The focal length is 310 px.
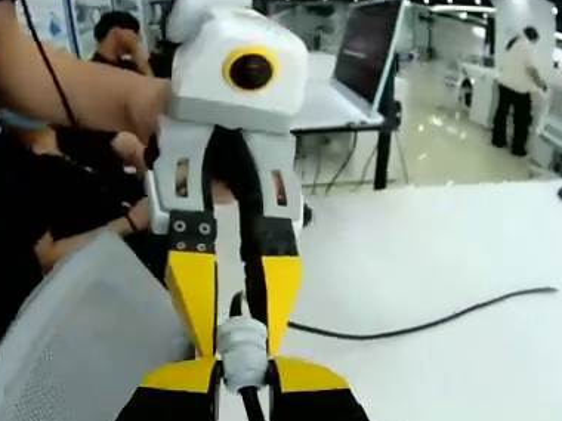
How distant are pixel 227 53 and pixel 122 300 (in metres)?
0.25

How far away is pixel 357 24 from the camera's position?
0.64m

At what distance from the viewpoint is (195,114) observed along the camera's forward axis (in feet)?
0.55

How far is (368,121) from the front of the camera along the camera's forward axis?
1.780ft

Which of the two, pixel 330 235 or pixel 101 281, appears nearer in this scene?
pixel 101 281

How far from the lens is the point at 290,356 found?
12.72 inches

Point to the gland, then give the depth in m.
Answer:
[243,355], 0.108 m

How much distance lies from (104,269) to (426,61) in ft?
19.60

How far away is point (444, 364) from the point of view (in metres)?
0.30

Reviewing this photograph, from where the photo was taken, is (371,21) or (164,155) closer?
(164,155)

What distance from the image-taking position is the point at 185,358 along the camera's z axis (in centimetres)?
32.1

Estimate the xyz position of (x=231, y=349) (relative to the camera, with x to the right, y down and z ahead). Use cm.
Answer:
(-1.8, 5.3, 11.1)

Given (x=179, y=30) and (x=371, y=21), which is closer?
(x=179, y=30)

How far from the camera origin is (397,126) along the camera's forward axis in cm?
65.3

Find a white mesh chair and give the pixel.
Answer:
[55, 387]

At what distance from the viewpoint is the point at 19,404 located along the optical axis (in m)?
0.14

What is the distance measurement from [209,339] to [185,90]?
4.85 inches

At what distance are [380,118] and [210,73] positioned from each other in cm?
47.4

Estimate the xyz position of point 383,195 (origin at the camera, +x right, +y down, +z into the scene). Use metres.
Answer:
(0.209, -0.029, 0.611)
